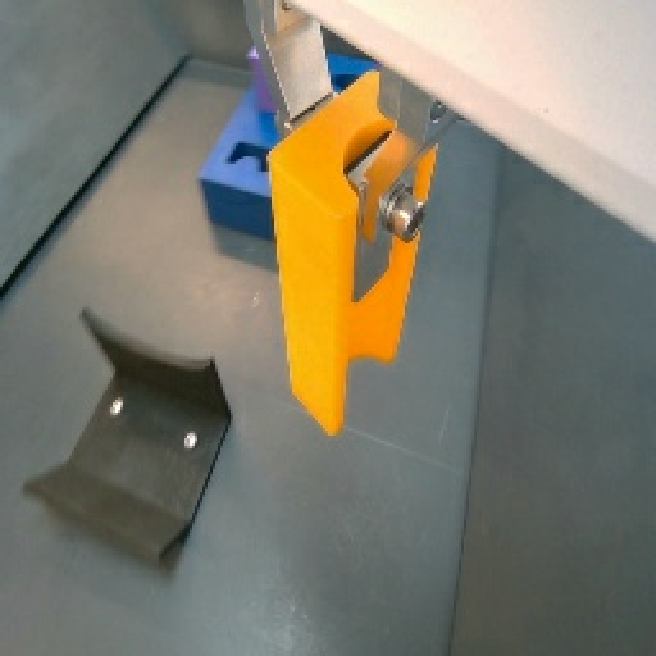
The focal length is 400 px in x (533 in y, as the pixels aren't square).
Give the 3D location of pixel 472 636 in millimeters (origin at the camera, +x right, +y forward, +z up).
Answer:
(102, 265, -155)

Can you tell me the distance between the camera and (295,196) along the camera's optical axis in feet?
0.382

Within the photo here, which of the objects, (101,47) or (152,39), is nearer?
(101,47)

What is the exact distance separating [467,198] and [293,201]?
421 millimetres

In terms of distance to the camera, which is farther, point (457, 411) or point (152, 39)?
point (152, 39)

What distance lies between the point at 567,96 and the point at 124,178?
551 millimetres

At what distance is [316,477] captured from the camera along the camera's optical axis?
0.336 meters

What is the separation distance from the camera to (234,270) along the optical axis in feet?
1.442

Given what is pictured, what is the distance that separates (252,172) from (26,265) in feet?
0.884

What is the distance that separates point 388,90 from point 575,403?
0.859 feet

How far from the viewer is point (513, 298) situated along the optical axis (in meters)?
0.381

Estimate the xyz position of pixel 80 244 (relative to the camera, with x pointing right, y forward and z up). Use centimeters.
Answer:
(-27.9, 46.2, 7.3)

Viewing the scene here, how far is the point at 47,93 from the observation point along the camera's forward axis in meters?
0.490

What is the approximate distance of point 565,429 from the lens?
0.283 meters

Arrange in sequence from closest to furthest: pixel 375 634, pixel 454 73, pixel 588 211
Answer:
pixel 454 73
pixel 375 634
pixel 588 211

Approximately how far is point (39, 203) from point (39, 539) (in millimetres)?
295

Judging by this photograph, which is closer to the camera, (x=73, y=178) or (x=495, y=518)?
(x=495, y=518)

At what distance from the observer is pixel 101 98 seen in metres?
0.532

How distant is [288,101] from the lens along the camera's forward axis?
0.417ft

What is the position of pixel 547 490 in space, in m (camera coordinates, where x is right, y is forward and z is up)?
(0.156, 0.272, -0.084)

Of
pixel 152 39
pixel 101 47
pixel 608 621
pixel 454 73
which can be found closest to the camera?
pixel 454 73

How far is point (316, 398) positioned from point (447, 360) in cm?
24.3

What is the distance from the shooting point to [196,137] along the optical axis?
549mm
